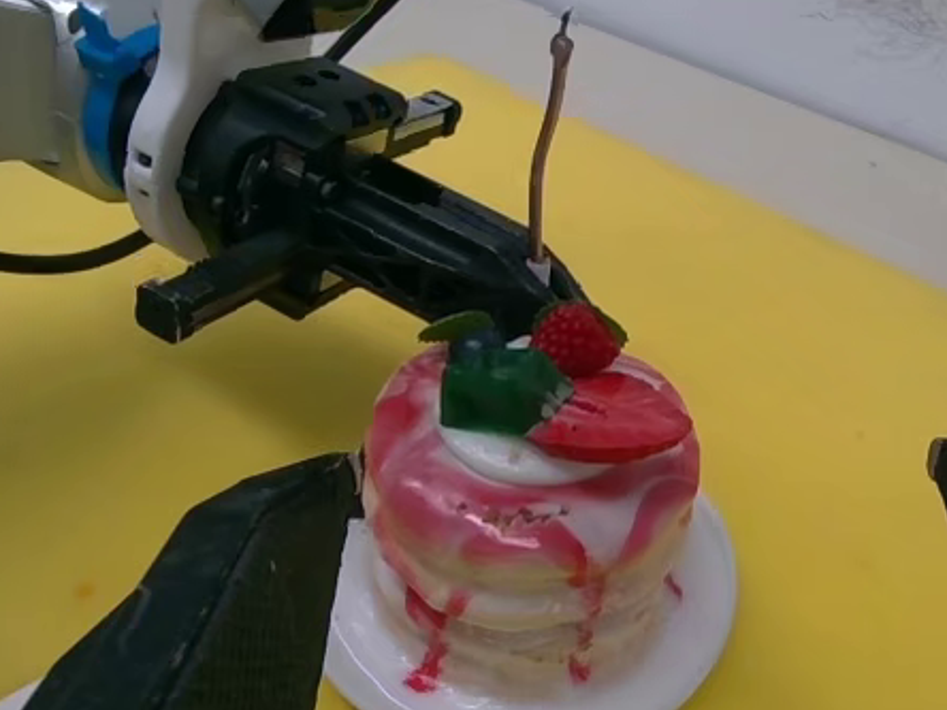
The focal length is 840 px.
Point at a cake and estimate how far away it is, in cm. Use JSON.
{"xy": [532, 470], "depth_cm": 17.8}
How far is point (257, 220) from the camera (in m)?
0.214
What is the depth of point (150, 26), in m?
0.225
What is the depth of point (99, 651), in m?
0.062
